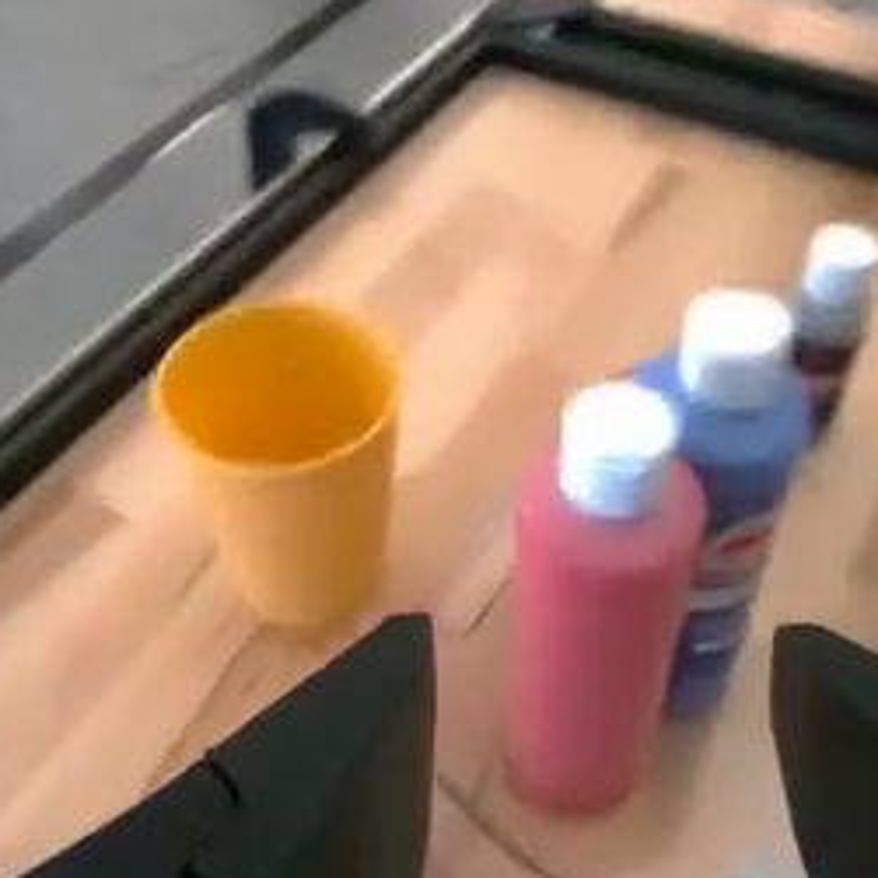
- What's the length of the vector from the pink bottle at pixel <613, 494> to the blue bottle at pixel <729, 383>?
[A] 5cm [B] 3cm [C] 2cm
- [A]
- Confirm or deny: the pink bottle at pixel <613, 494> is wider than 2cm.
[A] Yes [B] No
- [A]
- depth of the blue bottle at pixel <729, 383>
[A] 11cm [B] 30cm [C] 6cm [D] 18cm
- [B]
